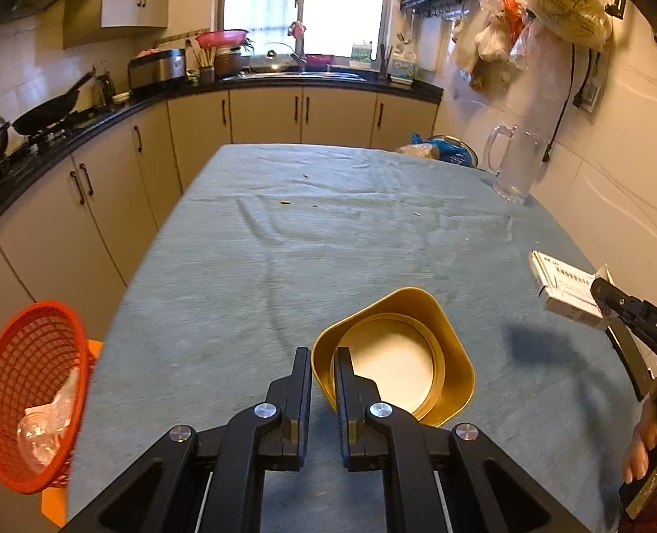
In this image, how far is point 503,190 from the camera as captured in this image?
0.48 metres

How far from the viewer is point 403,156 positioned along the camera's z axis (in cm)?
53.5

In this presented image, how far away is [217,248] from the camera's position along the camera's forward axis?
0.887 feet

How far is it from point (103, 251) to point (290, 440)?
1.12 meters

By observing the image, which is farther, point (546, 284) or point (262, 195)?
point (262, 195)

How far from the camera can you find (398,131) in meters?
1.33

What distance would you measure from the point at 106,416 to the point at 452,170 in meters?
0.66

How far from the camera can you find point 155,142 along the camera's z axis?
1086 mm

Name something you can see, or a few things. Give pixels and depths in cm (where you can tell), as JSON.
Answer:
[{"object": "grey-green tablecloth", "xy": [325, 236], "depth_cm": 30.2}, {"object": "gold foil takeaway container", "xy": [398, 358], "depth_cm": 13.1}, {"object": "glass pitcher", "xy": [517, 164]}, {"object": "blue bag", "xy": [447, 148], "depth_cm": 85.1}, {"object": "red mesh basket", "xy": [31, 394]}]

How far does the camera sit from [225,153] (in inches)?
18.39

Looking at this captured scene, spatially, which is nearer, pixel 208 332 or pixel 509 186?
pixel 208 332

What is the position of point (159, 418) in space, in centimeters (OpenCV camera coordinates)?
(-11.4, 10.1, 14.0)

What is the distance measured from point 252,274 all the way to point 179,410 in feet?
0.45

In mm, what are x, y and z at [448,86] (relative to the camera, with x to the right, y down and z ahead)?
(604, -914, 1088)

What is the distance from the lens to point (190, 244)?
0.27 metres

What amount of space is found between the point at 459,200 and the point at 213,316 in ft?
1.32

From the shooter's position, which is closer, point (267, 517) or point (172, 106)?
point (267, 517)

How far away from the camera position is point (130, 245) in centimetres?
99.3
